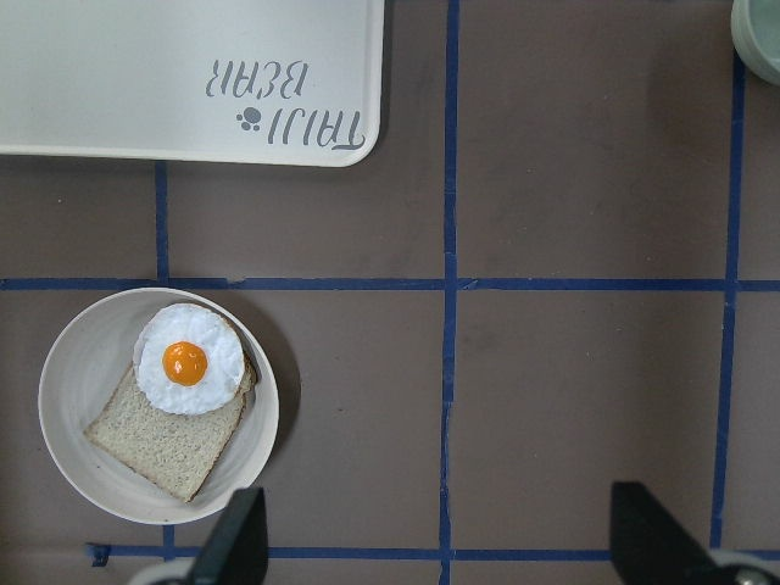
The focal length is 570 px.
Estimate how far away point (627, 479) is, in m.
0.491
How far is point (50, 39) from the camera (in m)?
0.466
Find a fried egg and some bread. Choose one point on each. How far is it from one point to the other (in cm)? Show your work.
Fried egg: pixel (188, 354), depth ≈ 45.4 cm
Bread: pixel (174, 450), depth ≈ 47.3 cm
Difference across the image ≈ 8.5 cm
Depth difference = 47.3 − 45.4 = 1.9 cm
Total distance = √(difference across the image² + depth difference²) = √(8.5² + 1.9²) = 8.7 cm
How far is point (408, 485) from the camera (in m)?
0.494
